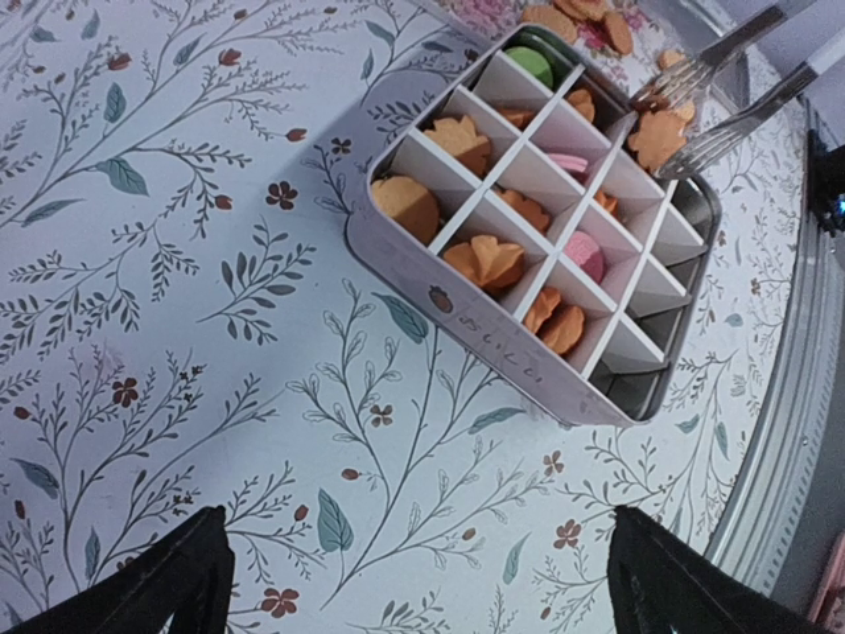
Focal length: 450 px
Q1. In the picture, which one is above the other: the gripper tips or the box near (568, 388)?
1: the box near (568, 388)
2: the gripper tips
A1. 1

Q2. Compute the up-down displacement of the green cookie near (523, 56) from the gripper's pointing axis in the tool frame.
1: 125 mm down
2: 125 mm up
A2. 2

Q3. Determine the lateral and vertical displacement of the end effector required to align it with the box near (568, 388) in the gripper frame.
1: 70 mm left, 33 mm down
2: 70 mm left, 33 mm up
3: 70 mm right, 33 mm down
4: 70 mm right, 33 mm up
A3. 3

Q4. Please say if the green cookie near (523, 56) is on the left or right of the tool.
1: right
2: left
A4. 1

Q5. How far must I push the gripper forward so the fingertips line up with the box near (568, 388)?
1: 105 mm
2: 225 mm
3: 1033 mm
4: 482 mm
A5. 1

